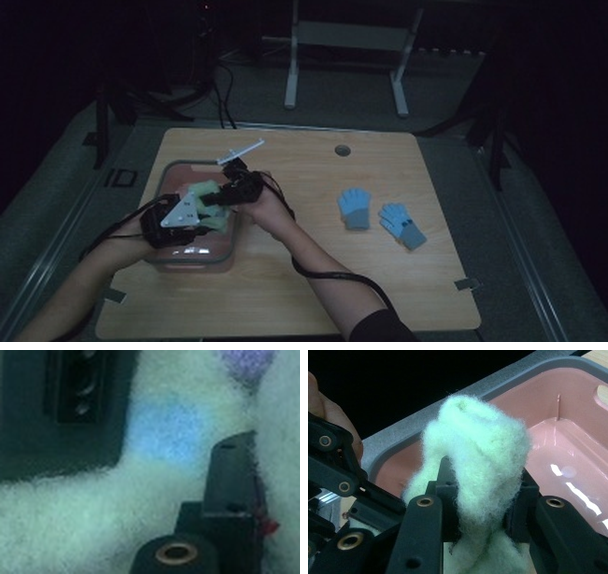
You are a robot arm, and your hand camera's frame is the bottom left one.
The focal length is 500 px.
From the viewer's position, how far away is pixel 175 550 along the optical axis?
0.072 metres

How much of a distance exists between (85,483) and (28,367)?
0.026 metres

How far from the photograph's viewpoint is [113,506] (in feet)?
0.341

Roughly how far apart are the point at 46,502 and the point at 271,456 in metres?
0.047

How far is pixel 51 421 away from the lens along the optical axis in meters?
0.098

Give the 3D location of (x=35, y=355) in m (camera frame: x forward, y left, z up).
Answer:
(0.092, 0.019, 0.019)

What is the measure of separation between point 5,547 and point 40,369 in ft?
0.117

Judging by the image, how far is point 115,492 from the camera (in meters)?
0.103

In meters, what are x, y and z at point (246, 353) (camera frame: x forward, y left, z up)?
(0.095, -0.019, 0.021)

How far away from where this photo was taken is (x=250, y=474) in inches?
3.30

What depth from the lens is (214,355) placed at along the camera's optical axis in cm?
10.6

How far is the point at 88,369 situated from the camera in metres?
0.090

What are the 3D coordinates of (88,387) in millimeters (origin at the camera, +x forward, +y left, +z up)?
(89, 10, 13)

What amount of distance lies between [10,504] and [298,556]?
2.23 inches

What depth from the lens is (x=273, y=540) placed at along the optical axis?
82 millimetres

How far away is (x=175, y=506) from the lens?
0.097 m
